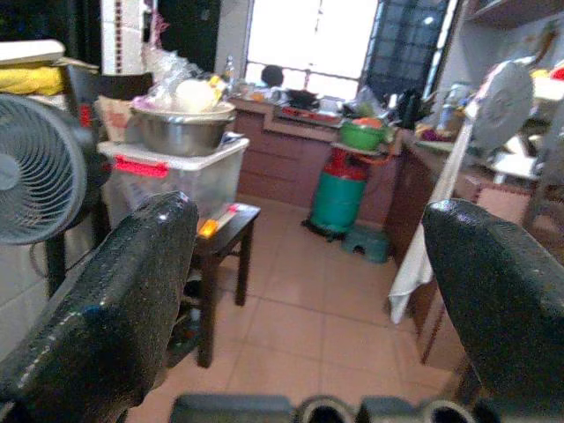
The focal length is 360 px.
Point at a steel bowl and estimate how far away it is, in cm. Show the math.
Position in the image: (174, 134)
Endpoints: (139, 132), (223, 130)
Size in pixels = √((223 - 139)² + (132 - 130)²) = 84 px
Physical size ≈ 22.2 cm
Depth = focal length × physical size / size in pixels = 360 × 22.2 / 84 = 95.1 cm
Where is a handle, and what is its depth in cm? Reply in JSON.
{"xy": [157, 171], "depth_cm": 88.7}
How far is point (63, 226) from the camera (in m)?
0.62
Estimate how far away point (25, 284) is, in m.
0.91
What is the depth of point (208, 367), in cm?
113.3
